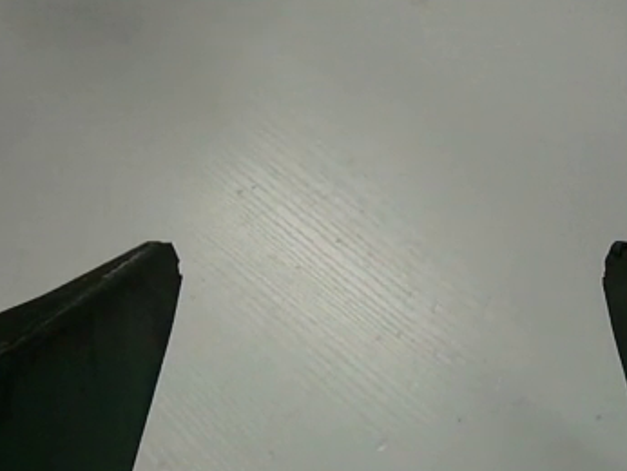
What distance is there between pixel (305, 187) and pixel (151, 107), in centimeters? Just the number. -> 10.0
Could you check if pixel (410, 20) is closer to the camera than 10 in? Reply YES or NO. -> NO
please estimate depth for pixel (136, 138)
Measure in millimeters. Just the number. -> 393
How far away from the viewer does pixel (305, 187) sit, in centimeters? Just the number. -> 37.5
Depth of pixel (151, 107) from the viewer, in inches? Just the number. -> 15.8
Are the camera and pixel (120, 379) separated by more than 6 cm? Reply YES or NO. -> YES
